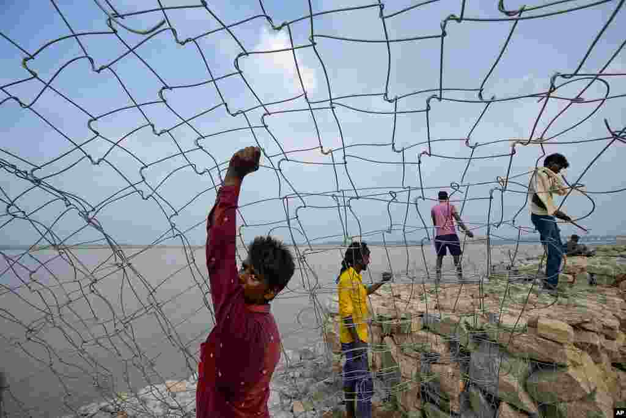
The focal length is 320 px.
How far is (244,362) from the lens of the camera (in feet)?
3.86

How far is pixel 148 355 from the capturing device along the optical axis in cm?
512

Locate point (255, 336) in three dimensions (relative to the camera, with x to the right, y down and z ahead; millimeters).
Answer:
(-208, 466, 1179)

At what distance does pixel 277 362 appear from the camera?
1379mm

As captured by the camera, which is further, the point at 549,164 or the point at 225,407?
the point at 549,164

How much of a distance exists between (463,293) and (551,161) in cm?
201

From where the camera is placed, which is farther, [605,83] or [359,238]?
[359,238]

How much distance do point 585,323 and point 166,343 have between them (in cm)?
579

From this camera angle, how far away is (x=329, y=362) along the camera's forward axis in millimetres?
3816

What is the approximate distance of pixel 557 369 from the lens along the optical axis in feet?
8.82

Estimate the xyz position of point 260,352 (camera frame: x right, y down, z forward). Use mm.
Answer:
(-196, 540, 1215)

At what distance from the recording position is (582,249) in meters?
8.87

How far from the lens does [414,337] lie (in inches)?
140

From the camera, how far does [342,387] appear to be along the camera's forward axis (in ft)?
12.1

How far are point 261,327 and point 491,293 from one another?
3979mm

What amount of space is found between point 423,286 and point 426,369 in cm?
124

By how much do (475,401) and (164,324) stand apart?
5.82 metres

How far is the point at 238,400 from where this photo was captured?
47.9 inches

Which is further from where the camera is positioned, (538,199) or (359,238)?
(538,199)

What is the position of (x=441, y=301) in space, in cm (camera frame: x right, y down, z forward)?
(162, 116, 407)

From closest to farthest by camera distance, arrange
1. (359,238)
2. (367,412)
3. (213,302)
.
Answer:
(213,302), (359,238), (367,412)

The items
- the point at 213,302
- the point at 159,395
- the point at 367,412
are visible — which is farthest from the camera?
the point at 159,395

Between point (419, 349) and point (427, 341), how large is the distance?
0.13 m
